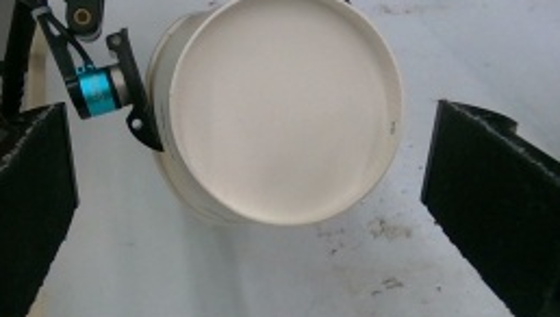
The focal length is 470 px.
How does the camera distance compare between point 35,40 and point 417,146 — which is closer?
point 417,146

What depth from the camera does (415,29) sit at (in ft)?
1.272

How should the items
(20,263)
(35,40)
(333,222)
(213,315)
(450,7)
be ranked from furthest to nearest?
1. (450,7)
2. (35,40)
3. (333,222)
4. (213,315)
5. (20,263)

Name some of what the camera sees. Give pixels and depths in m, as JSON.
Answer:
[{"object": "cup", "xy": [278, 100], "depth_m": 0.126}]

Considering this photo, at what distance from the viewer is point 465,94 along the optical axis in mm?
334

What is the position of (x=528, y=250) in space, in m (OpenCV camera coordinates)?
(0.038, 0.014, 0.079)

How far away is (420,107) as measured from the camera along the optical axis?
0.322m

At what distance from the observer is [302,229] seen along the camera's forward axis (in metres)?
0.249

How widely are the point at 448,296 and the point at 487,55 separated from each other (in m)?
0.208

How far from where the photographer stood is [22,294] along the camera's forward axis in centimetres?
7.6

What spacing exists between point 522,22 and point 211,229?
0.308 metres

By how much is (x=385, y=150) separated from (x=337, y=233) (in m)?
0.121

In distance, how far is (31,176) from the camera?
0.080m

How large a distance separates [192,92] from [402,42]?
0.298 m

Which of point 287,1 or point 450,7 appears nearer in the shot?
point 287,1

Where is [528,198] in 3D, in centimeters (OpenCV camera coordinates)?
(3.8, 0.6, 8.0)

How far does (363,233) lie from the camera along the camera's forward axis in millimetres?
250

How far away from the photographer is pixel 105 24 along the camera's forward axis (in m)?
0.384
